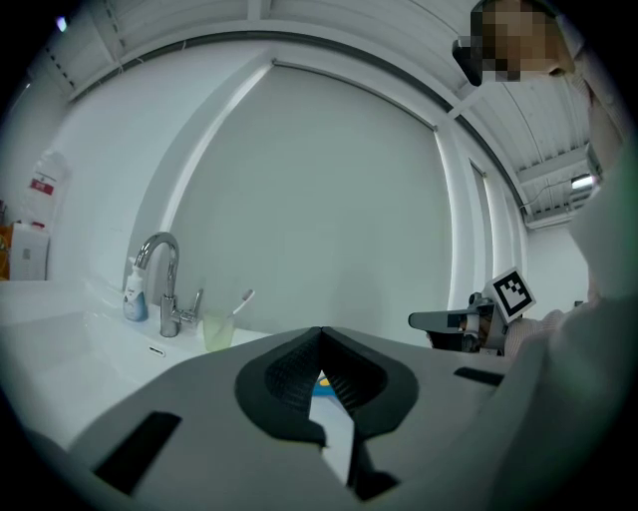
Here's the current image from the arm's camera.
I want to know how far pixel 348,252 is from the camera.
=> Approximately 617 mm
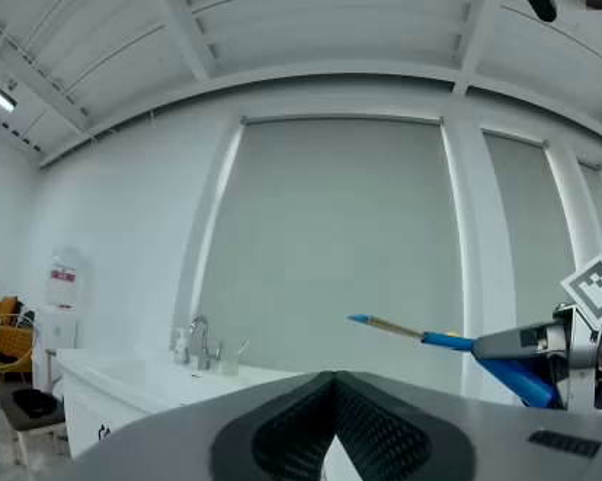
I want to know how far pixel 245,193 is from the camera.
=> Approximately 1456 mm
